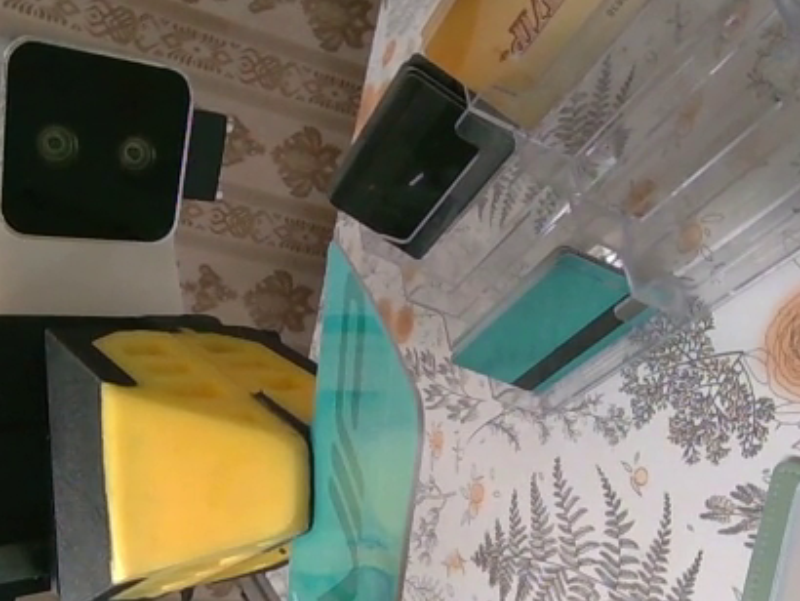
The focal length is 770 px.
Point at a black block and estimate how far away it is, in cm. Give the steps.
Position in the image: (416, 151)
Endpoints: (368, 125), (477, 194)
Size in pixels = sqrt((477 - 368)^2 + (194 - 125)^2) = 129 px
Actual size ≈ 5.6 cm
Distance = focal length * actual size / size in pixels = 770 * 5.6 / 129 = 33.4 cm
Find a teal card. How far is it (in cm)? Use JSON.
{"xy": [543, 317], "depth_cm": 33.3}
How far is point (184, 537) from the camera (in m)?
0.126
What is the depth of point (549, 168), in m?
0.317
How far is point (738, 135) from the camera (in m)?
0.299
